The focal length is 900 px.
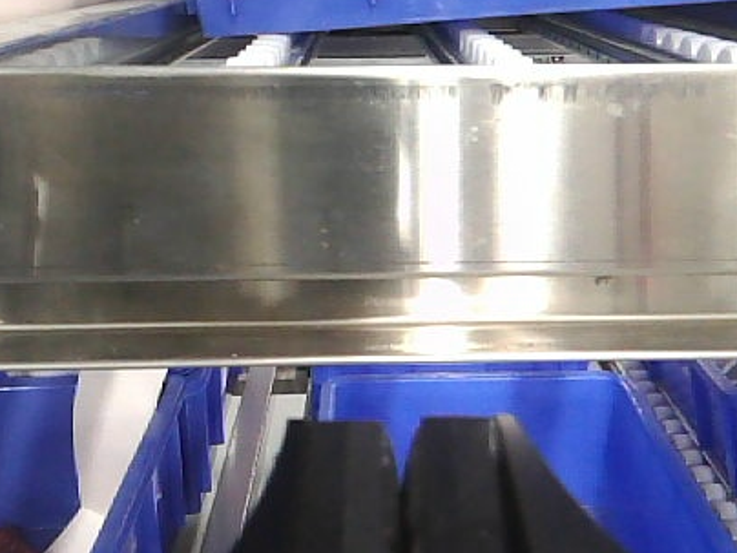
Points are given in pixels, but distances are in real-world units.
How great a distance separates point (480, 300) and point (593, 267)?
0.122ft

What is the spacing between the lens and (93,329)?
29.2 centimetres

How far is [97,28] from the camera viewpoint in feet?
1.66

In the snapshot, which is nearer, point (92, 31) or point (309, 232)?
point (309, 232)

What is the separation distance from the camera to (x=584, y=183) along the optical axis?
10.79 inches

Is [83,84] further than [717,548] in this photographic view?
No

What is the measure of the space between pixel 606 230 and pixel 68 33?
31.3 cm

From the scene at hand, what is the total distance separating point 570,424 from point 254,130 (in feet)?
2.35

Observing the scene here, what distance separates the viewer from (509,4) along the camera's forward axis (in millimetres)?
620

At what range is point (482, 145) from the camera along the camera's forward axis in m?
0.27

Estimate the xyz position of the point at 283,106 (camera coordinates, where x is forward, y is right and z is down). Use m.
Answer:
(0.265, -0.025, -0.050)

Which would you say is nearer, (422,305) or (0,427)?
(422,305)

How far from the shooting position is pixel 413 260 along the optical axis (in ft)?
0.93

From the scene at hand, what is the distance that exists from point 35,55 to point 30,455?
626 mm

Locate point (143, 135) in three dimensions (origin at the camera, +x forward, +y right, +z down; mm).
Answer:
(268, -66, -42)

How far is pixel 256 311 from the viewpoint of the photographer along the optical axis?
29.1cm

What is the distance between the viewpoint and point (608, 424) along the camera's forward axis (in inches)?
35.93

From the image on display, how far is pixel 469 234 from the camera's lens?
28.0cm

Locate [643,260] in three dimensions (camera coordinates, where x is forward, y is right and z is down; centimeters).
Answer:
(28.5, 8.7, -0.5)

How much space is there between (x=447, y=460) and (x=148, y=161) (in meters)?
0.19

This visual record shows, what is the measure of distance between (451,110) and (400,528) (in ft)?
0.62

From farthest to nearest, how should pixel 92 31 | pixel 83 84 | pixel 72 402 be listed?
1. pixel 72 402
2. pixel 92 31
3. pixel 83 84

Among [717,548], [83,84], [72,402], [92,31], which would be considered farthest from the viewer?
[72,402]
